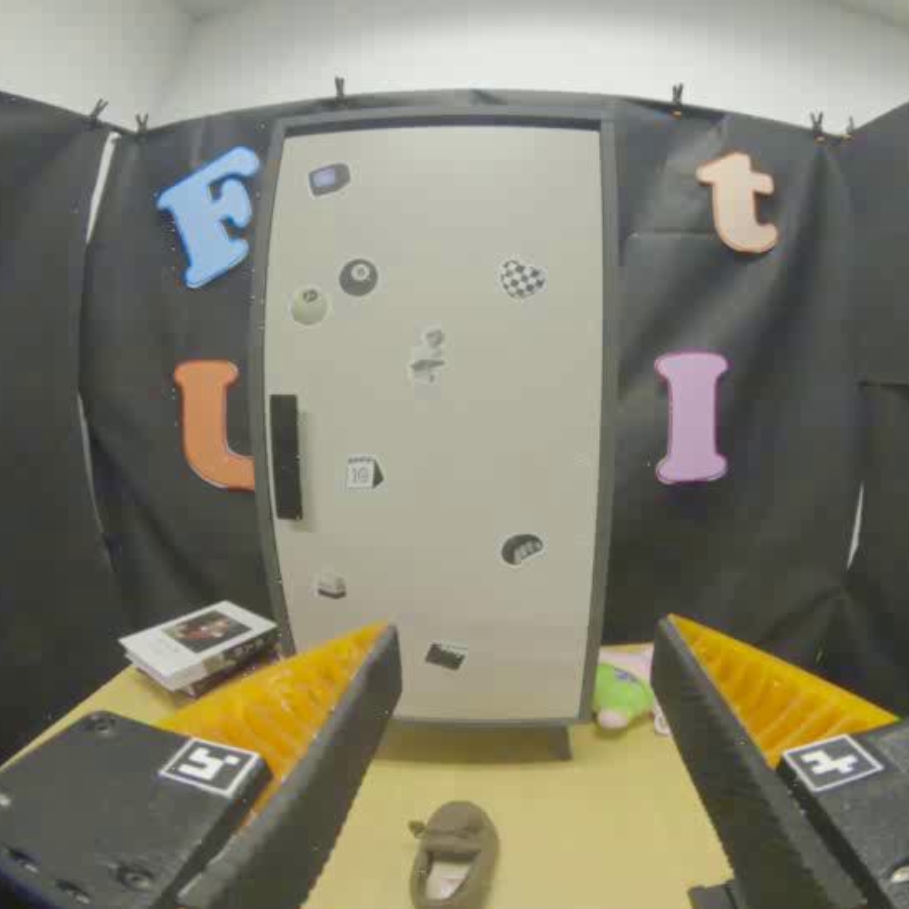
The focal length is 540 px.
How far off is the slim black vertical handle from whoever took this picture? It's 52.6 centimeters away.
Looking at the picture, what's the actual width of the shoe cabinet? Approximately 37.5 centimeters.
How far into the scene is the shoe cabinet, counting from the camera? 53.4 centimeters from the camera.
